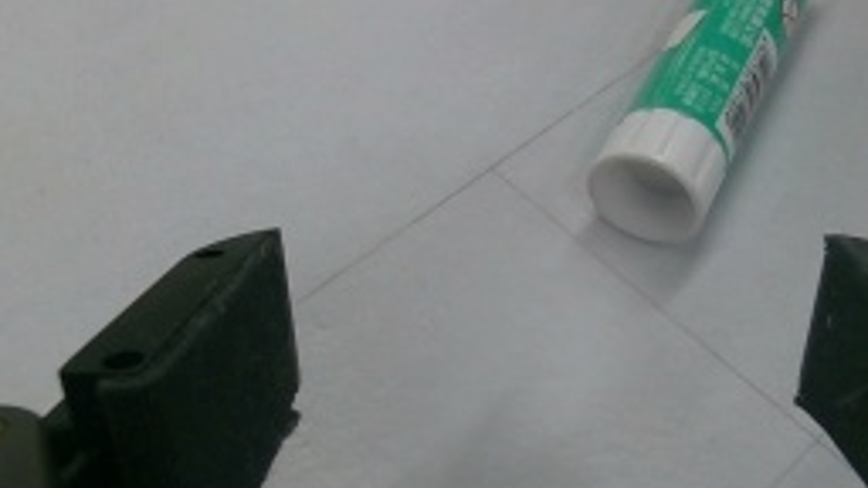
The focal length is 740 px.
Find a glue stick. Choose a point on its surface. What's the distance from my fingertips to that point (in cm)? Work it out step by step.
Where the fingertips would meet: pixel (534, 317), depth ≈ 10.8 cm
Glue stick: pixel (659, 171), depth ≈ 14.2 cm
Forward = object depth − fingertip depth = 14.2 − 10.8 = 3.4 cm
Right of the fingertips ≈ 2.6 cm
Down from the fingertips ≈ -3.0 cm
Total distance = √(forward² + right² + down²) = √(3.4² + 2.6² + (-3.0)²) = 5.2 cm
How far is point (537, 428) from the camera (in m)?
0.141
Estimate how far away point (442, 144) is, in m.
0.177
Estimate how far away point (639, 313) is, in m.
0.153
